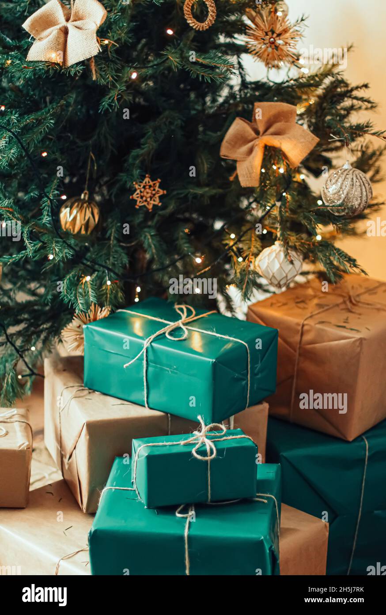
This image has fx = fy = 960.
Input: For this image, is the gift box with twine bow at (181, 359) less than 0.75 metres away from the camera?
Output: No.
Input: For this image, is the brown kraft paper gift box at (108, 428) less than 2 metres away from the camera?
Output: Yes.
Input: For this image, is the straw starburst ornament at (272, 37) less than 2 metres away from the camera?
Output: Yes.
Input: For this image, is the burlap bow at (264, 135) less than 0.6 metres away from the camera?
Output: No.
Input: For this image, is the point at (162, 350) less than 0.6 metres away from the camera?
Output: No.
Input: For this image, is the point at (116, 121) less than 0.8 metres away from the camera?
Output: No.
